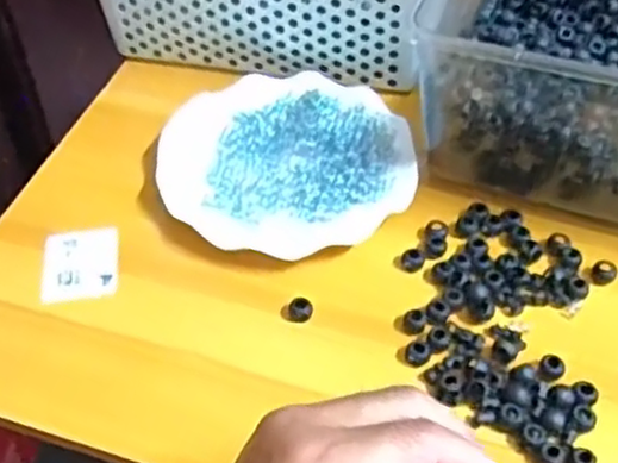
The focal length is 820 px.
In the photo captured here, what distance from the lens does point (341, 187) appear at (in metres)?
0.584

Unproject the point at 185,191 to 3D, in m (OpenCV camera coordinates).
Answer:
(-0.089, -0.029, 0.585)

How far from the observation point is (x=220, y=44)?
67.3 cm

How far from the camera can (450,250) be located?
0.559 meters

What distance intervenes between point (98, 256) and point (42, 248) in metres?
0.041

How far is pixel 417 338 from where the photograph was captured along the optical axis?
0.509 m

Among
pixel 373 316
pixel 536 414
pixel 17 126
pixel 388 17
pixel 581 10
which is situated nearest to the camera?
pixel 536 414

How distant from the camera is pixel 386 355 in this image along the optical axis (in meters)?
0.513

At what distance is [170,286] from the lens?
54.8 cm

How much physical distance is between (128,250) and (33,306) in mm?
73

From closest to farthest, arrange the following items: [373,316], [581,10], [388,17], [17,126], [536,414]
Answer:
1. [536,414]
2. [373,316]
3. [388,17]
4. [581,10]
5. [17,126]

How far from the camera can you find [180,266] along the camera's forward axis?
554mm

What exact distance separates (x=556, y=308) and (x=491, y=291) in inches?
1.71

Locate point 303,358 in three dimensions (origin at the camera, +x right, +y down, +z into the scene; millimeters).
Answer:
(-4, 81, 521)

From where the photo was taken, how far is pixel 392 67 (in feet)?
2.136

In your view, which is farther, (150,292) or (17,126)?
(17,126)

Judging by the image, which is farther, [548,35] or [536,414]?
[548,35]

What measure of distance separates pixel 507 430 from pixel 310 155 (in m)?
0.246

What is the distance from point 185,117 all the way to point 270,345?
0.207 metres

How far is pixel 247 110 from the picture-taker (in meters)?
0.639

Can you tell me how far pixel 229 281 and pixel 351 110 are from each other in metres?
0.174

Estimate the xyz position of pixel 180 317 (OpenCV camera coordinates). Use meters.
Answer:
(-0.085, 0.057, 0.539)

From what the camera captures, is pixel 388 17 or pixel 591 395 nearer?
pixel 591 395
